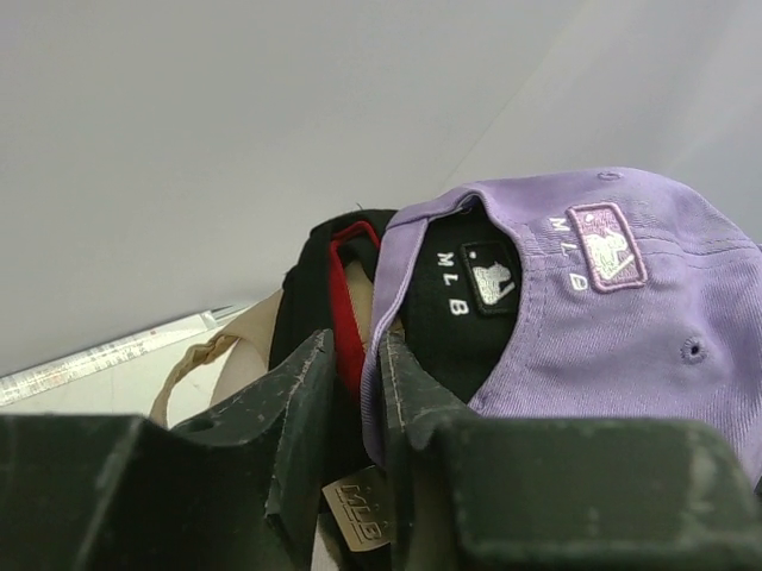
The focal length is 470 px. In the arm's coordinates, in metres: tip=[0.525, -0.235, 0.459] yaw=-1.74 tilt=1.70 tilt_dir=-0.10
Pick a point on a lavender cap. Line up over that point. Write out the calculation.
Lavender cap: at (620, 320)
Where the gripper would land: (355, 342)
Error right in the image ≈ 0.063 m
Error up in the image ≈ -0.002 m
Image right, in the arm's axes = (cos(yaw), sin(yaw)) = (cos(-1.74), sin(-1.74)) = (-0.168, -0.986)
Image up, in the arm's axes = (-sin(yaw), cos(yaw)) = (0.986, -0.168)
Move = error right · image right + error up · image up = 0.063 · (-0.168, -0.986) + (-0.002) · (0.986, -0.168) = (-0.013, -0.062) m
New position = tip + move = (0.525, -0.235) + (-0.013, -0.062) = (0.512, -0.297) m
Length of the move = √((-0.013)² + (-0.062)²) = 0.063 m
Lined up to begin with (within 0.02 m)? 0.063 ≥ 0.02, so no
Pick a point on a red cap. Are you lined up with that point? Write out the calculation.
Red cap: at (345, 312)
Where the gripper would land: (355, 342)
Error right in the image ≈ -0.008 m
Error up in the image ≈ 0.004 m
Image right, in the arm's axes = (cos(yaw), sin(yaw)) = (cos(-1.74), sin(-1.74)) = (-0.168, -0.986)
Image up, in the arm's axes = (-sin(yaw), cos(yaw)) = (0.986, -0.168)
Move = error right · image right + error up · image up = -0.008 · (-0.168, -0.986) + 0.004 · (0.986, -0.168) = (0.005, 0.007) m
New position = tip + move = (0.525, -0.235) + (0.005, 0.007) = (0.530, -0.228) m
Length of the move = √(0.005² + 0.007²) = 0.009 m
Lined up (within 0.02 m)? 0.009 < 0.02, so yes
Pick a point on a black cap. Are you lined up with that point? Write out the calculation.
Black cap: at (307, 299)
Where the gripper would land: (355, 342)
Error right in the image ≈ -0.017 m
Error up in the image ≈ 0.013 m
Image right, in the arm's axes = (cos(yaw), sin(yaw)) = (cos(-1.74), sin(-1.74)) = (-0.168, -0.986)
Image up, in the arm's axes = (-sin(yaw), cos(yaw)) = (0.986, -0.168)
Move = error right · image right + error up · image up = -0.017 · (-0.168, -0.986) + 0.013 · (0.986, -0.168) = (0.016, 0.015) m
New position = tip + move = (0.525, -0.235) + (0.016, 0.015) = (0.541, -0.220) m
Length of the move = √(0.016² + 0.015²) = 0.022 m
Lined up (within 0.02 m)? 0.022 ≥ 0.02, so no
